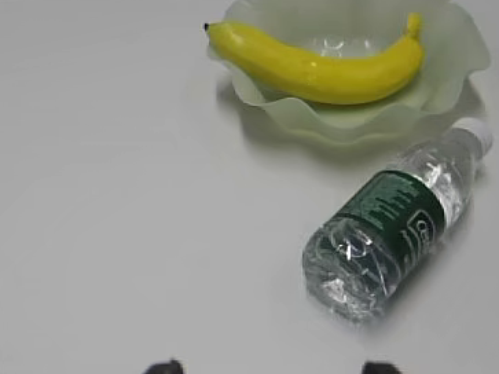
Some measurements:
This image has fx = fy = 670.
Q: Let's figure out how wide the bottle at (x=386, y=227) is. Reply in plain English.
A: The bottle at (x=386, y=227) measures 5.5 cm across.
Q: Do you think the yellow banana at (x=341, y=81) or the bottle at (x=386, y=227) is closer to the camera? Reply in plain English.
A: Between the yellow banana at (x=341, y=81) and the bottle at (x=386, y=227), the one that comes first in depth is the bottle.
Q: How far is the bottle at (x=386, y=227) from the yellow banana at (x=341, y=81)? Reply in plain English.
A: The Euclidean distance from the bottle at (x=386, y=227) to the yellow banana at (x=341, y=81) measures 17.4 cm.
